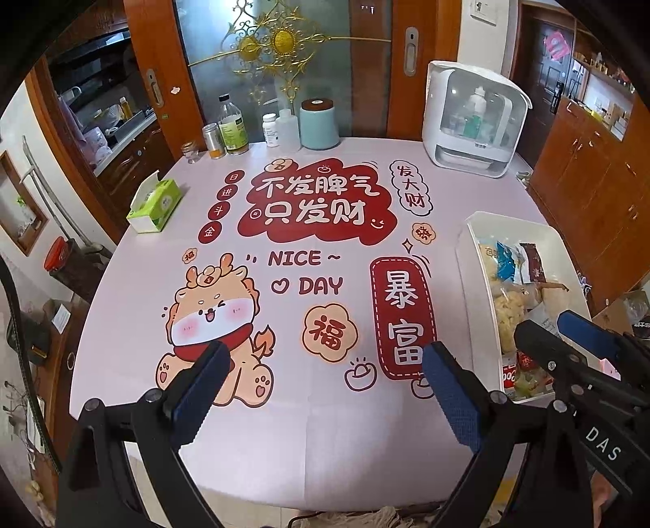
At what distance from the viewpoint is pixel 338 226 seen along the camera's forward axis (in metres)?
0.469

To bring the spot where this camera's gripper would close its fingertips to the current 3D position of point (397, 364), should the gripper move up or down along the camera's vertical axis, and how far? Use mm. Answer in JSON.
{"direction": "down", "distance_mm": 90}

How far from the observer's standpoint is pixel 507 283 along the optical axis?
30.0 centimetres

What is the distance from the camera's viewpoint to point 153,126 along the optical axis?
4.028 ft

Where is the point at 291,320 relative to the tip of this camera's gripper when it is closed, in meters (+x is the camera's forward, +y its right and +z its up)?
(0.239, -0.047, -0.033)

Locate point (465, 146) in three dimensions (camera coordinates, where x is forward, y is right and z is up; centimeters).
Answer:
(49.1, 35.7, 32.1)

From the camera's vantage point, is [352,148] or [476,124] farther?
[352,148]

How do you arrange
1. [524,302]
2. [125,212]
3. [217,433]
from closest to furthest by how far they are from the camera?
[217,433] < [524,302] < [125,212]

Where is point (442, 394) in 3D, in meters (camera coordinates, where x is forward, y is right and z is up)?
(0.086, 0.049, -0.049)

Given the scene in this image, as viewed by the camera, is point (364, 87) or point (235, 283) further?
point (364, 87)

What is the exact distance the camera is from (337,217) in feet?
1.585

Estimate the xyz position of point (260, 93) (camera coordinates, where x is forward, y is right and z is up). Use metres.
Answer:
(0.595, -0.192, 0.553)

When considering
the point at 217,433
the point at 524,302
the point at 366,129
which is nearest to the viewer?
the point at 217,433

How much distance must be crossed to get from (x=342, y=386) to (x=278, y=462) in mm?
139

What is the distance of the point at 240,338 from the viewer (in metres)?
0.356

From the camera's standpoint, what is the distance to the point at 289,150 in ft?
2.110

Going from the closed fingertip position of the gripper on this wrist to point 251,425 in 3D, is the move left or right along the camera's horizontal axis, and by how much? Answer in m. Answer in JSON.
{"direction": "left", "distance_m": 0.097}

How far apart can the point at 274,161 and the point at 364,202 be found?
29.1 cm

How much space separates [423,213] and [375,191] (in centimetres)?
11.8

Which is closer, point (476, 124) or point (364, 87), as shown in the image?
point (476, 124)

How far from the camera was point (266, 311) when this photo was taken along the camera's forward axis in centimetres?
37.9

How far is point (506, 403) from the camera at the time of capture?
60 mm

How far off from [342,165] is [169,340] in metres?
0.547

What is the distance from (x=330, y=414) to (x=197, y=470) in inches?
8.58

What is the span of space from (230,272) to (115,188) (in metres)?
1.314

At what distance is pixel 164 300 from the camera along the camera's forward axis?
1.306 feet

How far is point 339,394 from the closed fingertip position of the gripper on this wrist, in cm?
21.7
